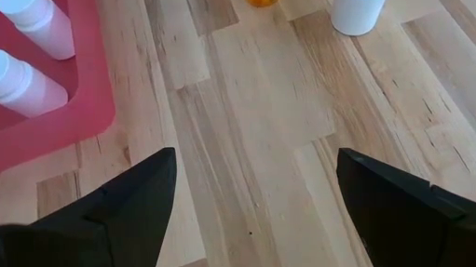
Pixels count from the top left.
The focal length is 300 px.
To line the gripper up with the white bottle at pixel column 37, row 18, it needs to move 7.2 inches to the left.
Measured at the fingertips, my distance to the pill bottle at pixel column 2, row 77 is 8.7 inches.
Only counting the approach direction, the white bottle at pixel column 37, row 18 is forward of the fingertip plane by 7.0 inches.
